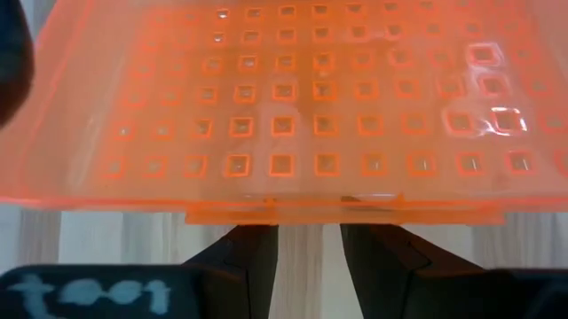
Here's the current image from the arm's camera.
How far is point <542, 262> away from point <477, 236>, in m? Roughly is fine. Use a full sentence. Going straight from point <542, 262> to point <477, 236> covers 0.04 metres.
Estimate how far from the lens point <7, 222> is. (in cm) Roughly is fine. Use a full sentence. Along the camera's viewing axis, point <7, 222> is 19 centimetres out.
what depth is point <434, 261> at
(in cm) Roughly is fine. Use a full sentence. The z-distance from the camera to point <434, 261> is 6 centimetres.
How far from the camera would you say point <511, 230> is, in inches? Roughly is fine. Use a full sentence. Relative to the camera, point <511, 230> sits at a depth of 7 inches.
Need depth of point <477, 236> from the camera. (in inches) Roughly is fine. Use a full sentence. In this image, the depth of point <477, 236> is roughly 7 inches.
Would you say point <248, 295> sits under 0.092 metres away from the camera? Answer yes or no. Yes.
